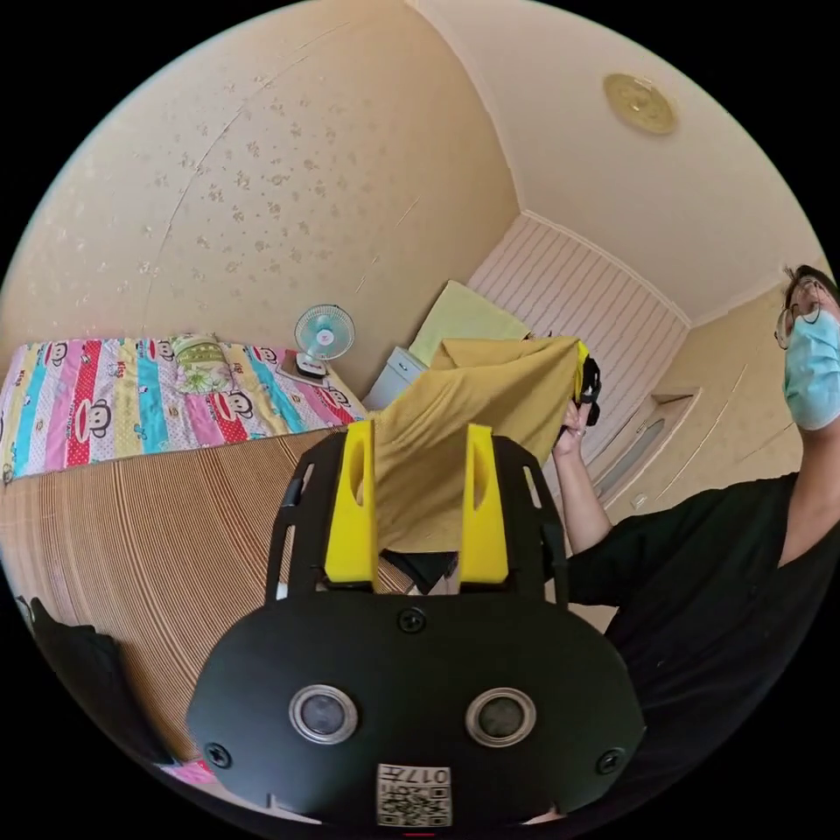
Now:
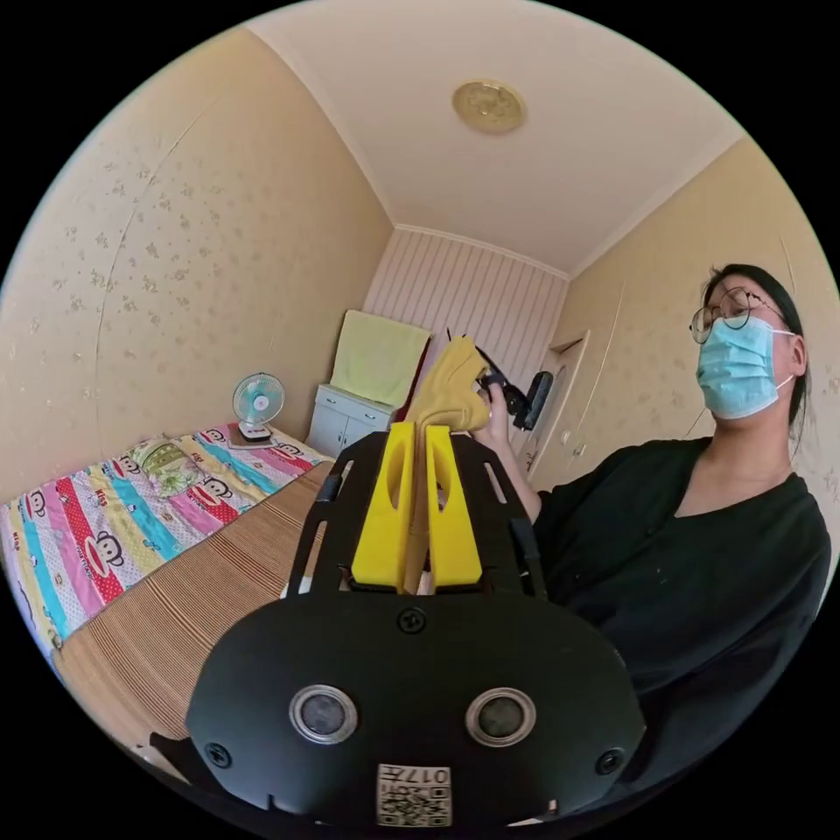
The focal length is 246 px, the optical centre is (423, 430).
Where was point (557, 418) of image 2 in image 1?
[636, 474]
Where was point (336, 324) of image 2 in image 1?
[434, 290]
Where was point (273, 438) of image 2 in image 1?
[326, 379]
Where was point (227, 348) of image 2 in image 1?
[309, 271]
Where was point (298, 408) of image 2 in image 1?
[368, 362]
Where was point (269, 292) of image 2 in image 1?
[371, 230]
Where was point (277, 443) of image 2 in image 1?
[328, 385]
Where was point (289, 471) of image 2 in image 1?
[325, 417]
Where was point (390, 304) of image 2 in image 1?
[496, 289]
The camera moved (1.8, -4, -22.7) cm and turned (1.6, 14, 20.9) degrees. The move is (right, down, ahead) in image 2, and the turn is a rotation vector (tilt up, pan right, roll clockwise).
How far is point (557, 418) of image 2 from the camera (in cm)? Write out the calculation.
Match in image 1: (636, 474)
Lens distortion: too large to triangulate
Depth ≈ 171.5 cm
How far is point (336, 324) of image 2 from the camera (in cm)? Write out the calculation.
Match in image 1: (434, 290)
Lens distortion: too large to triangulate
Depth ≈ 222.0 cm
